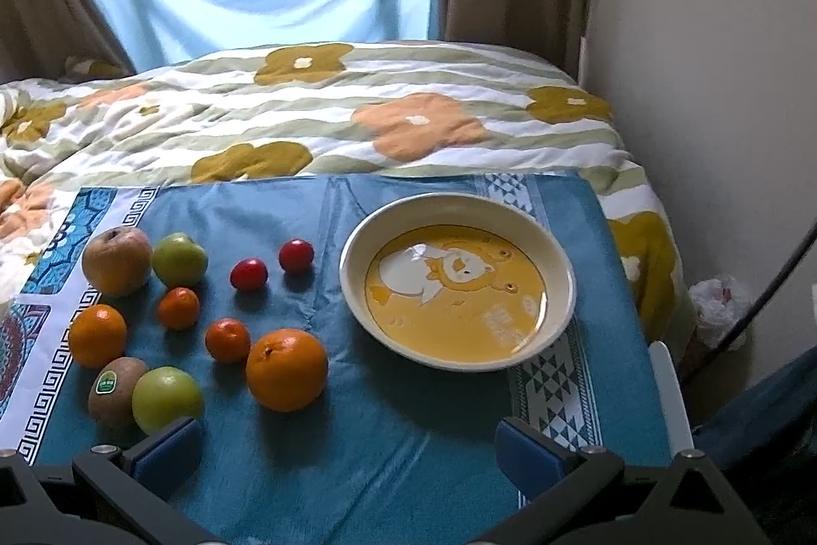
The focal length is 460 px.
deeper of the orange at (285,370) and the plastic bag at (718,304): plastic bag
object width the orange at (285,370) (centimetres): 6
